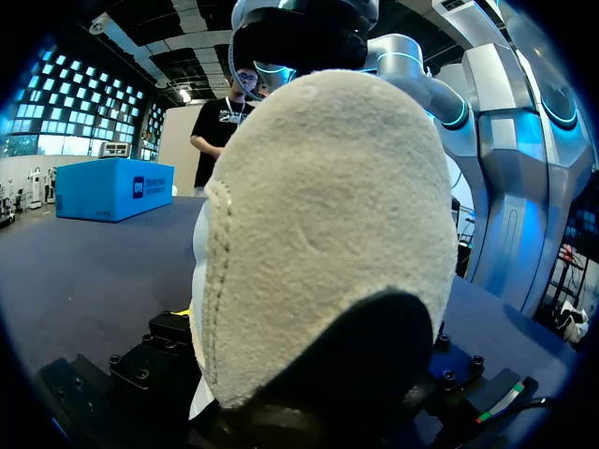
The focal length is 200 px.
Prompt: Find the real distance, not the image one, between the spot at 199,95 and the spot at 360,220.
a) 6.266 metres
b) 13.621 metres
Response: a

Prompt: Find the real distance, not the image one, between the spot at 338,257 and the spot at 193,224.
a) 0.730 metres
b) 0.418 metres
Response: b

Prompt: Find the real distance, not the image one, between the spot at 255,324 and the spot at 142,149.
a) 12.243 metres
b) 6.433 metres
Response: b

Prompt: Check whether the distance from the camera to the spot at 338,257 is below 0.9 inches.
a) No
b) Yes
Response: a

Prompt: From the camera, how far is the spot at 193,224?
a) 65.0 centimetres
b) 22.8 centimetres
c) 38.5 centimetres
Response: c

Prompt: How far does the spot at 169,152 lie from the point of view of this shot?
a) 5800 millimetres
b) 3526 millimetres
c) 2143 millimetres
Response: c

